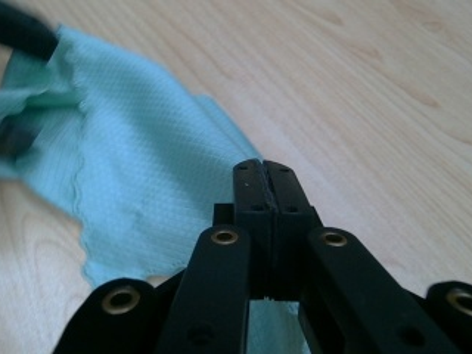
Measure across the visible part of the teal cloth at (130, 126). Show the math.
True size ≈ 8.1 cm
Endpoints: (55, 204), (175, 81)
Size in pixels = √((175 − 55)² + (204 − 81)²) = 172 px
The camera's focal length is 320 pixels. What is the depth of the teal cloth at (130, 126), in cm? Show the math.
Depth = focal length × true size / size in pixels = 320 × 8.1 / 172 = 15.1 cm
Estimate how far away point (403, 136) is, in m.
0.186
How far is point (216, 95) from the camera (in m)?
0.186
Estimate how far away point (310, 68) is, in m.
0.202
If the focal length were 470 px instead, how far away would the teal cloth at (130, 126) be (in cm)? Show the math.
Depth = focal length × true size / size in pixels = 470 × 8.1 / 172 = 22.1 cm
